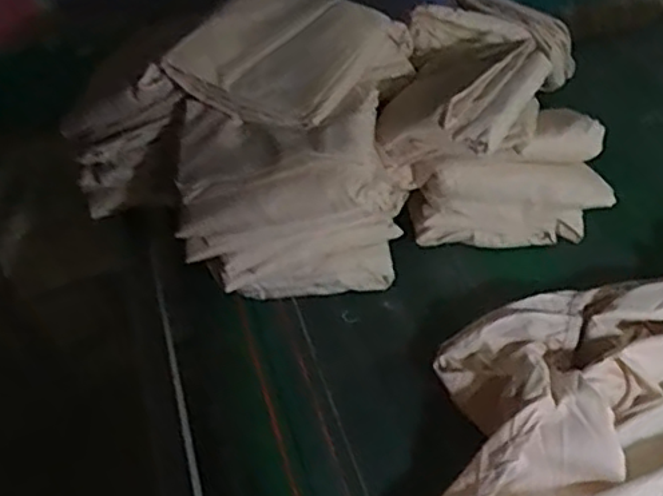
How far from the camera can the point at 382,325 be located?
87.6cm

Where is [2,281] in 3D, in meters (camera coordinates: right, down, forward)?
(-0.671, 0.067, 1.606)

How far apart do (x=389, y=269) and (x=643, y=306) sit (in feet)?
0.988

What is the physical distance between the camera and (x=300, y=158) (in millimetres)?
806

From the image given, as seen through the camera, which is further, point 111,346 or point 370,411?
point 111,346

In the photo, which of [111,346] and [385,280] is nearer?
[385,280]

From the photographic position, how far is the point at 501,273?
0.933 metres

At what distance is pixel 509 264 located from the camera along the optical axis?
0.944 metres

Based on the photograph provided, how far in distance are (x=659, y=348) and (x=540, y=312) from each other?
129mm

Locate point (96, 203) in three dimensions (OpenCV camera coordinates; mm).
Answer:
(-312, -60, 1031)

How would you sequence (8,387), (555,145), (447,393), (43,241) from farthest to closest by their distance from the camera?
(8,387)
(43,241)
(555,145)
(447,393)

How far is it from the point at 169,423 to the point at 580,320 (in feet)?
4.713

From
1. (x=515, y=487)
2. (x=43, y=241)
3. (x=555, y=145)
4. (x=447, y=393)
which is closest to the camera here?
(x=515, y=487)

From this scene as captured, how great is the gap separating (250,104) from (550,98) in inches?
22.48

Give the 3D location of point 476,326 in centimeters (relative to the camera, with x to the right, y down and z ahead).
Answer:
(15.8, 8.6, 80.1)

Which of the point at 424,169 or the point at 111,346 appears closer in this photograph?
the point at 424,169

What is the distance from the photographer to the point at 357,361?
2.795 feet

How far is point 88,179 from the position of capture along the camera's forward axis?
3.431 ft

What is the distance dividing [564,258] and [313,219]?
35.0 cm

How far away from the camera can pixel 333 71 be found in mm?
926

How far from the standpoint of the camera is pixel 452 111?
0.853 m

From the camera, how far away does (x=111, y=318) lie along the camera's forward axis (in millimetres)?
1843

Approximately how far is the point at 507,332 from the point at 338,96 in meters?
0.351
